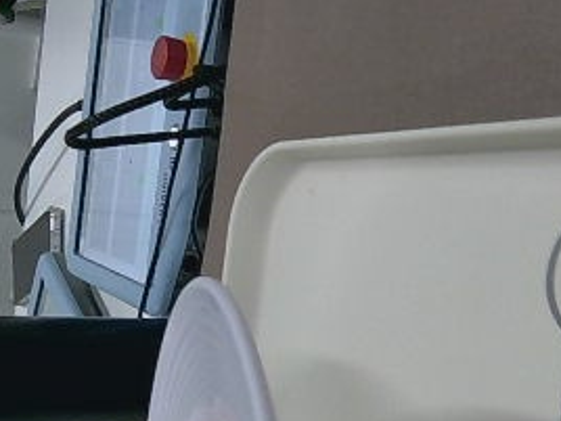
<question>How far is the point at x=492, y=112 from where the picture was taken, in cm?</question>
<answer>27.4 cm.</answer>
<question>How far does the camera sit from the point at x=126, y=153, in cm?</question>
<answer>73.6 cm.</answer>
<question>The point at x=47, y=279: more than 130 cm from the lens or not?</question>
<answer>No.</answer>
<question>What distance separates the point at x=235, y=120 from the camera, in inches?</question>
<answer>16.0 in.</answer>
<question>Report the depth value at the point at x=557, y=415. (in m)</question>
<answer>0.236 m.</answer>
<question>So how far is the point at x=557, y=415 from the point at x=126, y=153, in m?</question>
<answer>0.540 m.</answer>
